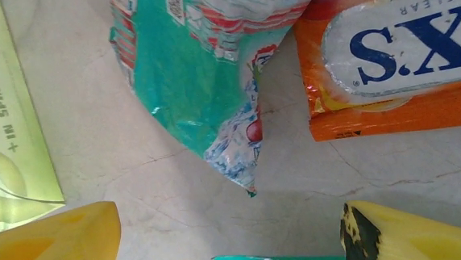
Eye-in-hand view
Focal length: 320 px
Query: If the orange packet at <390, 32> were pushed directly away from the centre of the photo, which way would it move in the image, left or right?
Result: right
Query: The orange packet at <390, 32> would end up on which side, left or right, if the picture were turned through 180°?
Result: left
